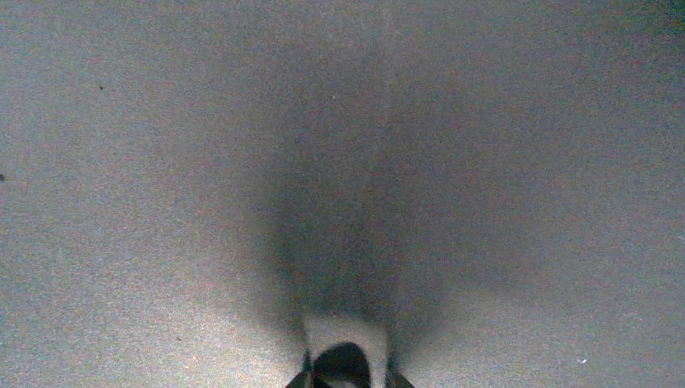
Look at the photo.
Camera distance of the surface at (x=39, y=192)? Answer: 9.8cm
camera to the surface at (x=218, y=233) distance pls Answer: 10.0cm
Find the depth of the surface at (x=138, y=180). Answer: 9.7cm
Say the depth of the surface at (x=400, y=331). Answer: 10.5cm
